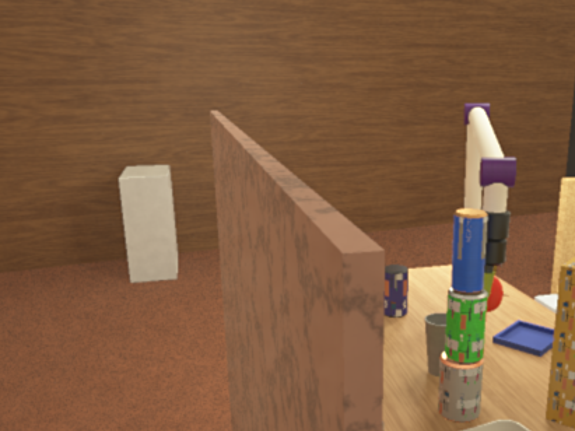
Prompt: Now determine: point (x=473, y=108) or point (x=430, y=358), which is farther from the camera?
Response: point (x=473, y=108)

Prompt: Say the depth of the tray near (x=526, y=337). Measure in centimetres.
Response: 130

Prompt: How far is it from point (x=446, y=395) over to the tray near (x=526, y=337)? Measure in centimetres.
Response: 42

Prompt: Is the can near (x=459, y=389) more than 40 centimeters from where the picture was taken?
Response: yes

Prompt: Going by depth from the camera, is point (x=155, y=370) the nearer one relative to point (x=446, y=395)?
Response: no

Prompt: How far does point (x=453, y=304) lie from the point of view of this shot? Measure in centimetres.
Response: 95

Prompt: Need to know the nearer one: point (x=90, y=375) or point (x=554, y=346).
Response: point (x=554, y=346)

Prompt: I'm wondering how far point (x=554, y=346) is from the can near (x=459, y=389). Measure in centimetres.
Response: 18

